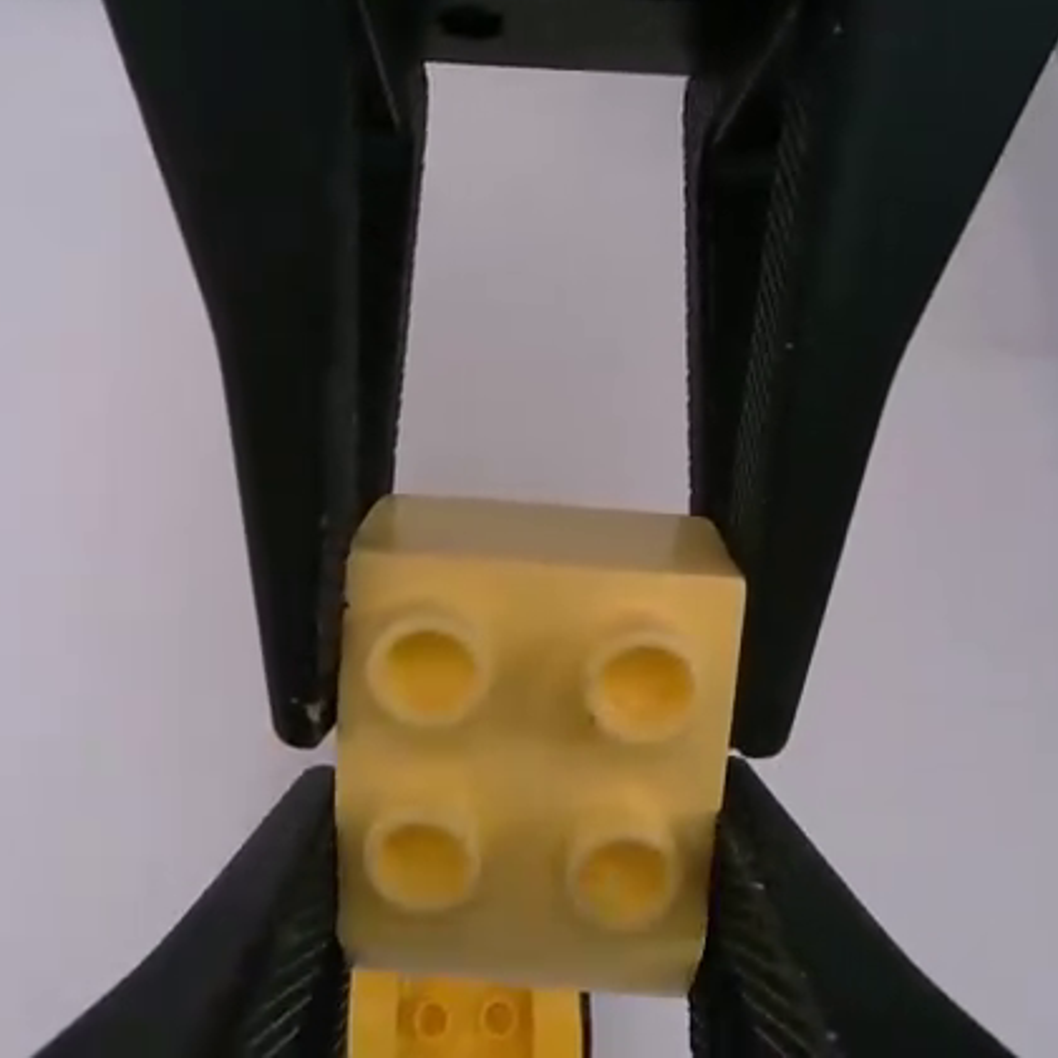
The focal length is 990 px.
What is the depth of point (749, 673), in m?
0.08
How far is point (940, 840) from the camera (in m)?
0.28
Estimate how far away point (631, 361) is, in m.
0.34
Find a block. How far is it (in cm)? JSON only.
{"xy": [540, 744], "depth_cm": 7.6}
